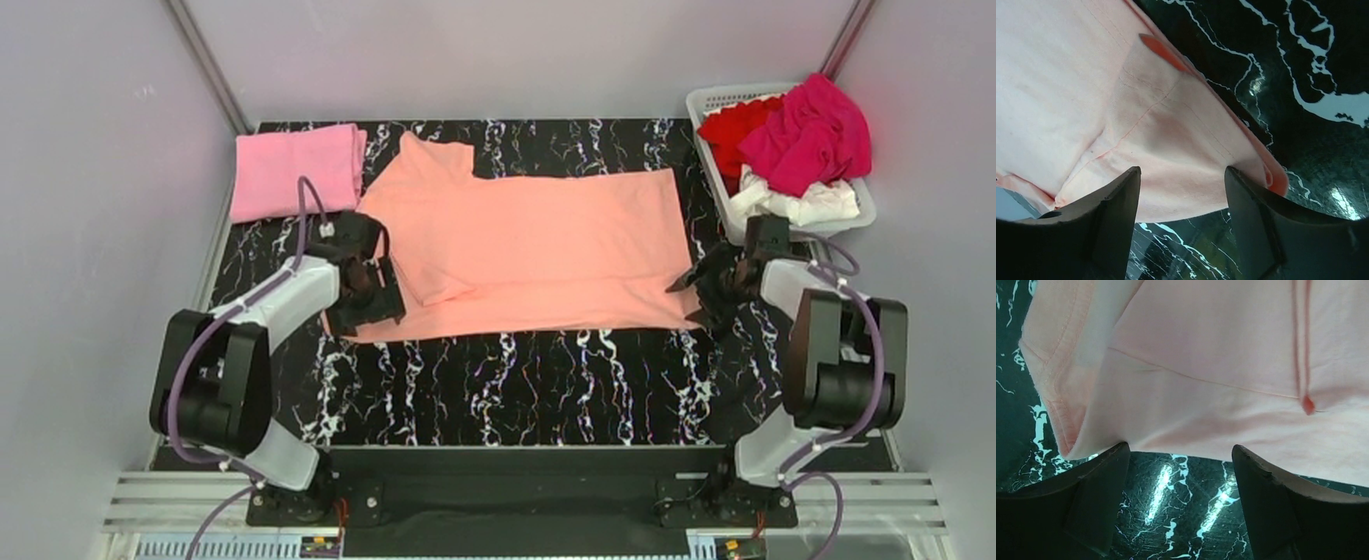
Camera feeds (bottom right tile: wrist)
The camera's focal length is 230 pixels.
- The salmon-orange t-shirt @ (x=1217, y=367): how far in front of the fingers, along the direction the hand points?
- Roughly 4.1 centimetres.
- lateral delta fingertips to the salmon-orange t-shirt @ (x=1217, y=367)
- 2.4 centimetres to the right.
